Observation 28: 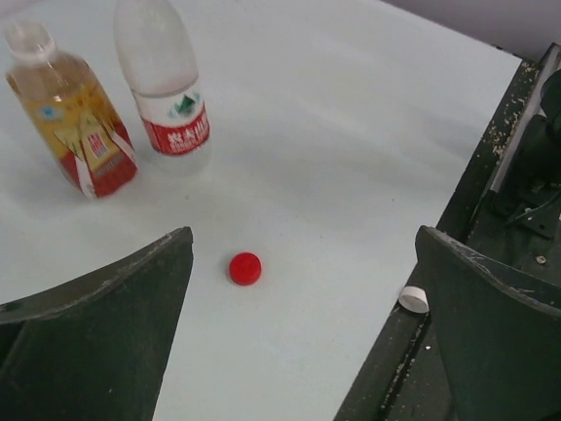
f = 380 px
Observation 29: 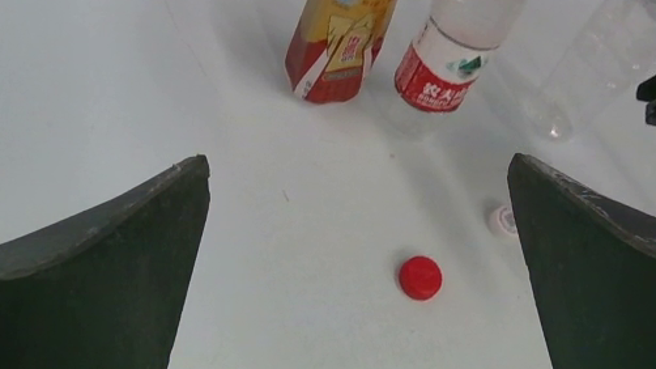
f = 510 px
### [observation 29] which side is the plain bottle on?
right

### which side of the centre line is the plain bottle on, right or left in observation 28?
left

